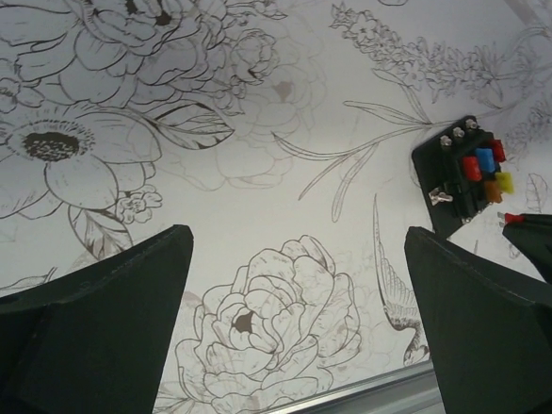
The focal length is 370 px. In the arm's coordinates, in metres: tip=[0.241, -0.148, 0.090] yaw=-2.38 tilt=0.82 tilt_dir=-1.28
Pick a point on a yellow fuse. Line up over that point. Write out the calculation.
Yellow fuse: at (503, 177)
Where the gripper would land: (228, 197)
Gap right in the image ≈ 0.217 m
Gap up in the image ≈ 0.003 m
Image right, in the arm's axes = (cos(yaw), sin(yaw)) = (cos(-2.38), sin(-2.38)) = (-0.724, -0.690)
Image up, in the arm's axes = (-sin(yaw), cos(yaw)) = (0.690, -0.724)
Move = gap right * image right + gap up * image up = 0.217 * (-0.724, -0.690) + 0.003 * (0.690, -0.724) = (-0.155, -0.152) m
Goal = tip + move = (0.241, -0.148) + (-0.155, -0.152) = (0.086, -0.300) m
Distance to move = sqrt((-0.155)^2 + (-0.152)^2) = 0.217 m
Already lined up (within 0.02 m)? 0.217 >= 0.02, so no
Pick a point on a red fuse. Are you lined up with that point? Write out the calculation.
Red fuse: at (472, 171)
Where the gripper would land: (228, 197)
Gap right in the image ≈ 0.180 m
Gap up in the image ≈ 0.011 m
Image right, in the arm's axes = (cos(yaw), sin(yaw)) = (cos(-2.38), sin(-2.38)) = (-0.724, -0.690)
Image up, in the arm's axes = (-sin(yaw), cos(yaw)) = (0.690, -0.724)
Move = gap right * image right + gap up * image up = 0.180 * (-0.724, -0.690) + 0.011 * (0.690, -0.724) = (-0.123, -0.132) m
Goal = tip + move = (0.241, -0.148) + (-0.123, -0.132) = (0.118, -0.280) m
Distance to move = sqrt((-0.123)^2 + (-0.132)^2) = 0.180 m
Lined up (within 0.02 m)? 0.180 >= 0.02, so no
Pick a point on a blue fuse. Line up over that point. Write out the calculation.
Blue fuse: at (484, 155)
Where the gripper would land: (228, 197)
Gap right in the image ≈ 0.191 m
Gap up in the image ≈ 0.022 m
Image right, in the arm's axes = (cos(yaw), sin(yaw)) = (cos(-2.38), sin(-2.38)) = (-0.724, -0.690)
Image up, in the arm's axes = (-sin(yaw), cos(yaw)) = (0.690, -0.724)
Move = gap right * image right + gap up * image up = 0.191 * (-0.724, -0.690) + 0.022 * (0.690, -0.724) = (-0.123, -0.148) m
Goal = tip + move = (0.241, -0.148) + (-0.123, -0.148) = (0.118, -0.296) m
Distance to move = sqrt((-0.123)^2 + (-0.148)^2) = 0.192 m
Already lined up (within 0.02 m)? 0.192 >= 0.02, so no
